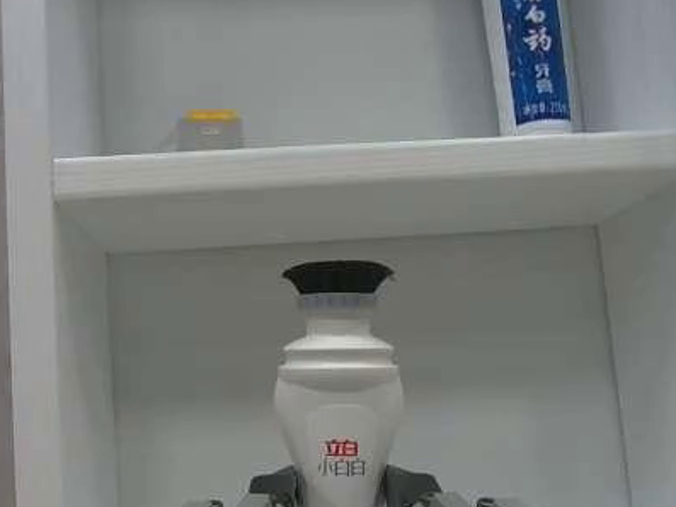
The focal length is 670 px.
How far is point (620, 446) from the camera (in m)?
0.351
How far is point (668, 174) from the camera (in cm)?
28.1
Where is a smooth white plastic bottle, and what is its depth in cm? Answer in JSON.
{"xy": [339, 431], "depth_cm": 20.9}
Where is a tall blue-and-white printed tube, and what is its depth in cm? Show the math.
Pixel: (527, 21)
Endpoints: (485, 30), (566, 19)
Size in the image = √((566 − 485)² + (30 − 19)²) = 82 px
Actual size ≈ 3.8 cm
Distance = focal length × actual size / size in the image = 670 × 3.8 / 82 = 31.0 cm
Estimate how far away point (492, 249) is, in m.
0.361
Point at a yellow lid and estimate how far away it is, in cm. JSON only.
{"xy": [211, 114], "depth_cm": 32.6}
